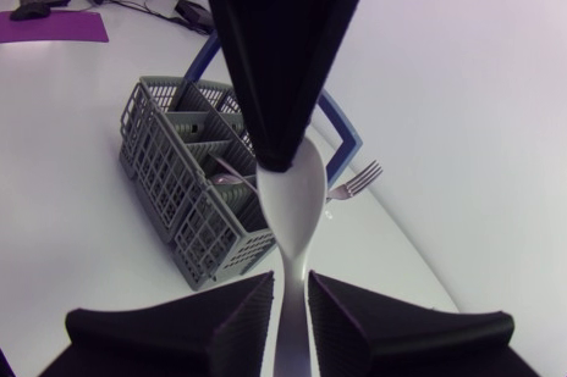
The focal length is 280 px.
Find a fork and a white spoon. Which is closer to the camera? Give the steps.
Fork: pixel (342, 193), depth ≈ 31.5 cm
White spoon: pixel (293, 189), depth ≈ 10.4 cm
Compare the depths: 10.4 < 31.5
Closer: white spoon
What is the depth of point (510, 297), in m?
0.565
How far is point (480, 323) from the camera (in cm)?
4.2
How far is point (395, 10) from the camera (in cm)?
60.9
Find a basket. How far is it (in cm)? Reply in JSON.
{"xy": [181, 117], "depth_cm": 27.4}
